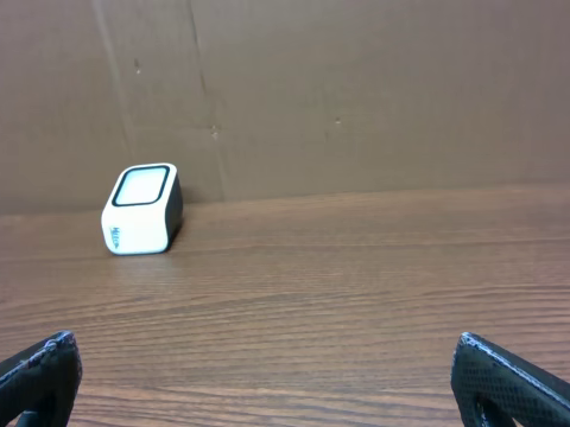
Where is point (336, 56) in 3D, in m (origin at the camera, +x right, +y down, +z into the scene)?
(0.071, -0.219, 0.539)

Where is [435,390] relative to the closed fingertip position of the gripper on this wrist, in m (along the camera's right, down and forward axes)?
(0.114, 0.095, 0.191)

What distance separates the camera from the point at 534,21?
1.650 ft

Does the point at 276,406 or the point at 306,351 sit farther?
the point at 306,351

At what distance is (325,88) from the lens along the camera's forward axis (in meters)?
0.56

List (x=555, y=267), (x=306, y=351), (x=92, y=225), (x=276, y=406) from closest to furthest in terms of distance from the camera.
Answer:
(x=276, y=406) < (x=306, y=351) < (x=555, y=267) < (x=92, y=225)

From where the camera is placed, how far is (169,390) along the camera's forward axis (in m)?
0.30

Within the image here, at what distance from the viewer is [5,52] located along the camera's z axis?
1.890 feet

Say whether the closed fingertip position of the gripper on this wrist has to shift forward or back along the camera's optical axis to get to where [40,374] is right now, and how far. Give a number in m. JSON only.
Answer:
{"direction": "back", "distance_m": 0.018}

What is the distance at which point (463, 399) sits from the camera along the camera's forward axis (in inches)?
3.63

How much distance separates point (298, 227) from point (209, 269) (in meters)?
0.14

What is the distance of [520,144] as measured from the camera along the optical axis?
0.57m

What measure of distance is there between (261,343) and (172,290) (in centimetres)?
14.0

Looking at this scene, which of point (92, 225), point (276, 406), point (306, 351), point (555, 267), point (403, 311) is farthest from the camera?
point (92, 225)

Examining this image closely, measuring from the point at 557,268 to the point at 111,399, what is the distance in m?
0.44

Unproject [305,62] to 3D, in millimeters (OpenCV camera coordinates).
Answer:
(29, -215, 546)

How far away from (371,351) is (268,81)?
0.40m

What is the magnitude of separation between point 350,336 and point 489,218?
10.97 inches

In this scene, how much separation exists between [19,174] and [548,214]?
32.78 inches

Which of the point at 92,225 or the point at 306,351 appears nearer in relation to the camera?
the point at 306,351

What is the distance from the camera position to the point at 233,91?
572 mm

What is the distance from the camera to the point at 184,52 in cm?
55.4

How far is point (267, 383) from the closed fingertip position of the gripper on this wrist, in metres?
0.23

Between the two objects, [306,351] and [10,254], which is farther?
[10,254]

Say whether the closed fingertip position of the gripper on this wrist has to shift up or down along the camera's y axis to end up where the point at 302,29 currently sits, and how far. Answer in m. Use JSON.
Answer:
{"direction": "up", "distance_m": 0.288}

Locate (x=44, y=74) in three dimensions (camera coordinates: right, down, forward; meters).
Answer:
(-0.382, -0.222, 0.585)

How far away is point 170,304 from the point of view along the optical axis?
406 millimetres
